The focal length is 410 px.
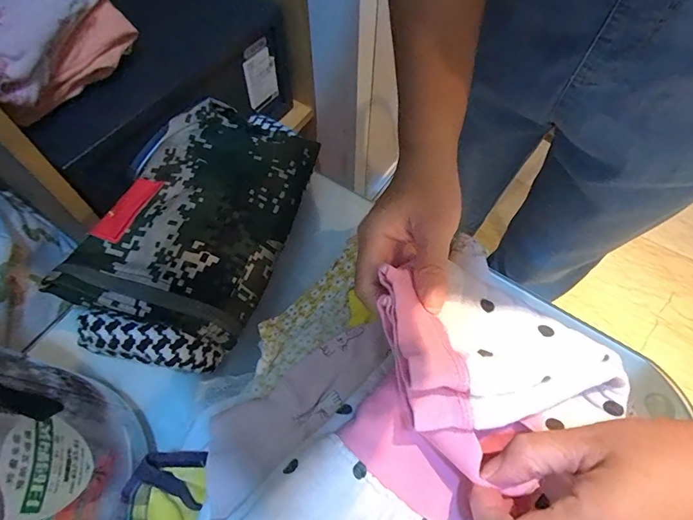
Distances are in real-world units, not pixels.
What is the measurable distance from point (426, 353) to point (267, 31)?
2.184 feet

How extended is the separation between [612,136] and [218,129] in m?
0.396

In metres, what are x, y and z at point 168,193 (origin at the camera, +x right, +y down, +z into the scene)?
(-0.176, -0.066, 0.399)

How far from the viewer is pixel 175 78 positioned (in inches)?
24.20

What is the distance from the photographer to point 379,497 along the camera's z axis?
0.721 feet

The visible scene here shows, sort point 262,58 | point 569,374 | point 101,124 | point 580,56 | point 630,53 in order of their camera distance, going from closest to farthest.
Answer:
point 569,374 → point 630,53 → point 580,56 → point 101,124 → point 262,58

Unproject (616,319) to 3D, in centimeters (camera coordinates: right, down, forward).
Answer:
(69.2, 15.2, 103.7)

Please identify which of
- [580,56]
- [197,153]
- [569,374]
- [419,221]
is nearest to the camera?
[569,374]

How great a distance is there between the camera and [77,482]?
0.234 metres

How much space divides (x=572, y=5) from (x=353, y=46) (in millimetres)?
401

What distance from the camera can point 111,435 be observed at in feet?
0.988

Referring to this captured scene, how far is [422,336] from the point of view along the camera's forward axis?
0.768 feet

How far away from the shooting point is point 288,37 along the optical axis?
0.713 m

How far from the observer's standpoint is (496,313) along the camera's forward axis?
25.7cm

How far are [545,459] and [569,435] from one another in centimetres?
1.7

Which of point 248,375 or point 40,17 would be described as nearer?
point 248,375

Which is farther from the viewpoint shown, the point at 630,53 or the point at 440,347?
the point at 630,53

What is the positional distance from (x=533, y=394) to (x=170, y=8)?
68.8 cm

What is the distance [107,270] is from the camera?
1.144 ft

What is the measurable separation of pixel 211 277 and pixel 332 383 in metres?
0.136

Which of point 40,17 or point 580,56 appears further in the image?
point 40,17

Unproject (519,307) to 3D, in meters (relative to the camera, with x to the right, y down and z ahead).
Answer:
(0.112, 0.031, 0.261)

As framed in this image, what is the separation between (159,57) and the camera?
0.598m
